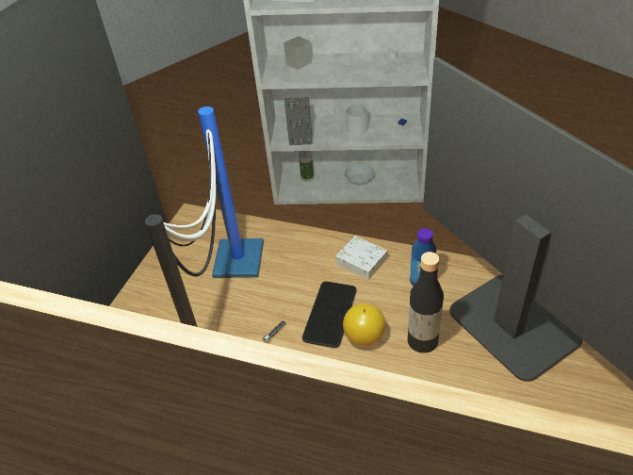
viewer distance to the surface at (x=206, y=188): 279 cm
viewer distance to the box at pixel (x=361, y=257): 133 cm
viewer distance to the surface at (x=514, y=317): 114 cm
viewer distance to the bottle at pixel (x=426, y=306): 108 cm
